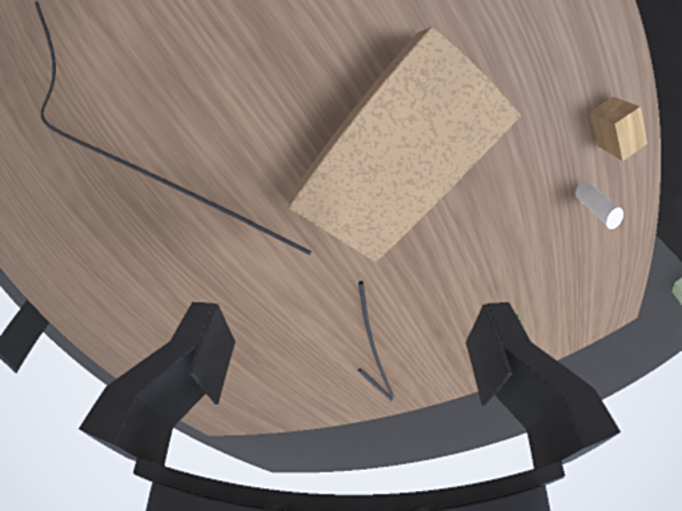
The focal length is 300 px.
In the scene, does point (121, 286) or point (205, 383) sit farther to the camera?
point (121, 286)

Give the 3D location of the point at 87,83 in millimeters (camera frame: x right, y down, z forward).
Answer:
(-266, -181, 198)

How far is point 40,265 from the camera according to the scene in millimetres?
370

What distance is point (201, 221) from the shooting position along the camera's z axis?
0.982 feet

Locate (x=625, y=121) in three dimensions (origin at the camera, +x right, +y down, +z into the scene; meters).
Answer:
(0.249, -0.117, 0.160)

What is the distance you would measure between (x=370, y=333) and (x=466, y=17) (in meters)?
0.36

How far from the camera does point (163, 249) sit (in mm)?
326

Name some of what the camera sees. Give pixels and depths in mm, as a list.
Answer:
- cylinder [600,204]: 211 mm
- box [404,145]: 191 mm
- block [618,128]: 166 mm

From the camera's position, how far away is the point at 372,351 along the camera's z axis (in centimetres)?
41.9

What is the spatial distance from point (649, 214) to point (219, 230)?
54.7 centimetres

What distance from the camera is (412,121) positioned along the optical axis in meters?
0.18

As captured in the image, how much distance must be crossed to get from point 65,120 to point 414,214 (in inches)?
15.63

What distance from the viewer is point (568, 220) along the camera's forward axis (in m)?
0.27

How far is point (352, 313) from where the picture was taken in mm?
370

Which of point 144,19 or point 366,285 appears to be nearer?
point 144,19

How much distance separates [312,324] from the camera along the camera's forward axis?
38.7cm

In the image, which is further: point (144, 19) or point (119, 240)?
point (119, 240)

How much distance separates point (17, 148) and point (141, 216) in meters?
0.27
